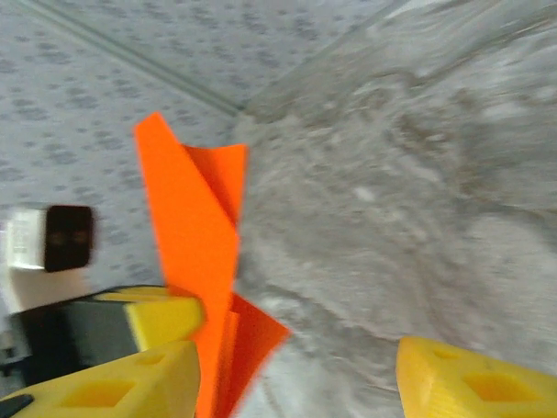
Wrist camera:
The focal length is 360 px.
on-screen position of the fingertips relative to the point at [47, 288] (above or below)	below
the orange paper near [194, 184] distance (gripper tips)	143 millimetres
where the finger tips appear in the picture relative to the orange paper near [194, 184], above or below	below
